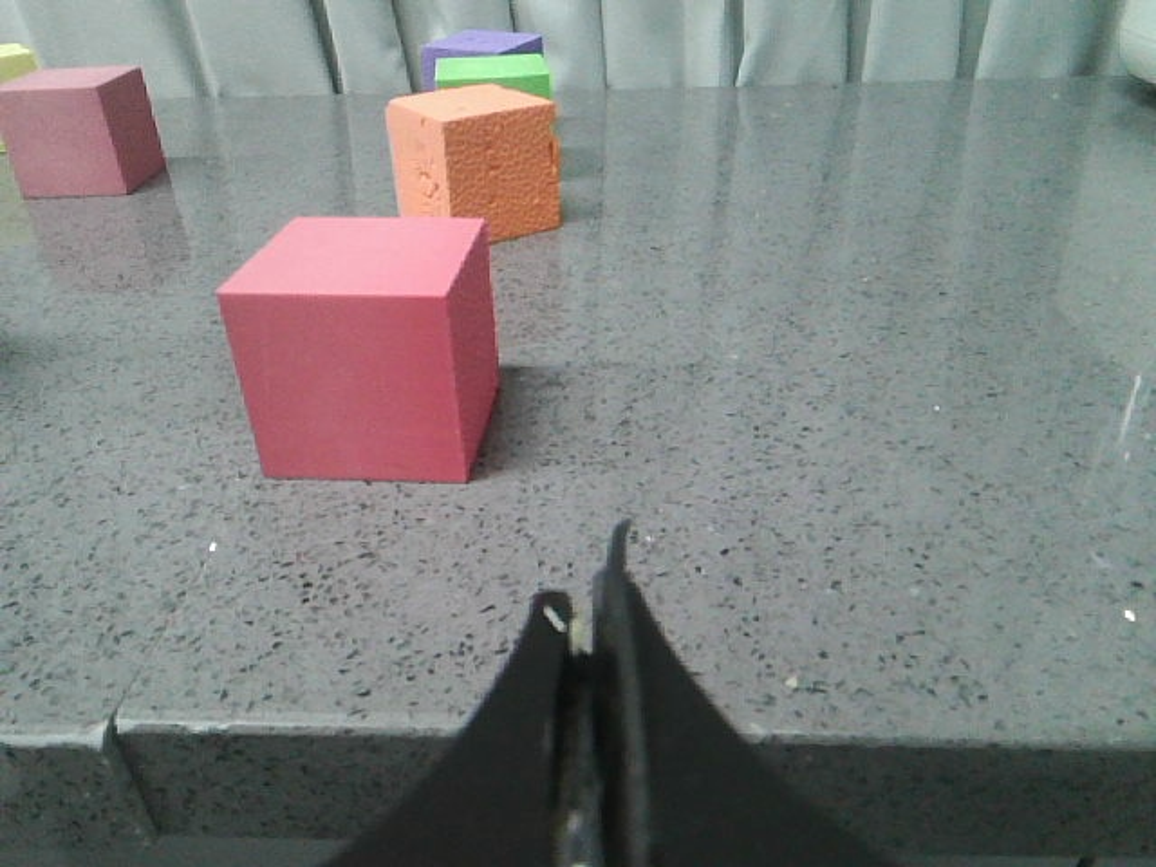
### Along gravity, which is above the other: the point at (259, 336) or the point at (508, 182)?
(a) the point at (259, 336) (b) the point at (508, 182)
a

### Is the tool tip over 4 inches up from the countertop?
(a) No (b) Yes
a

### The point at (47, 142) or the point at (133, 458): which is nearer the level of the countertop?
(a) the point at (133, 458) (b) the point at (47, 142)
a

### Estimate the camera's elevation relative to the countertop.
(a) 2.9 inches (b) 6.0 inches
b

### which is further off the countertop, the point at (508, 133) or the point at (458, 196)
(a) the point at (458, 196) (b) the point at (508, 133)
b

